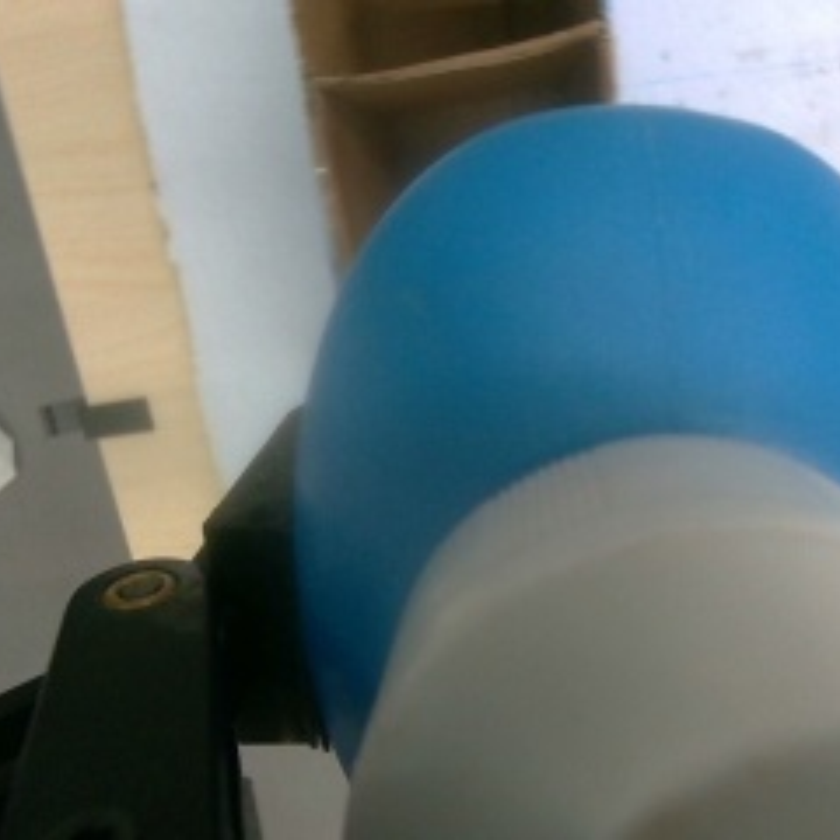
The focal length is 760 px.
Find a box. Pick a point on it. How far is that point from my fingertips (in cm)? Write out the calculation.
Where the fingertips would meet: at (562, 470), depth ≈ 11.4 cm
Box: at (428, 68), depth ≈ 25.4 cm
Forward = object depth − fingertip depth = 25.4 − 11.4 = 14.0 cm
Right of the fingertips ≈ -3.3 cm
Down from the fingertips ≈ -12.6 cm
Total distance = √(forward² + right² + down²) = √(14.0² + (-3.3)² + (-12.6)²) = 19.1 cm
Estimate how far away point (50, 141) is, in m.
0.425
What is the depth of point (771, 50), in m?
0.388
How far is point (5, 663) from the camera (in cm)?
133.9
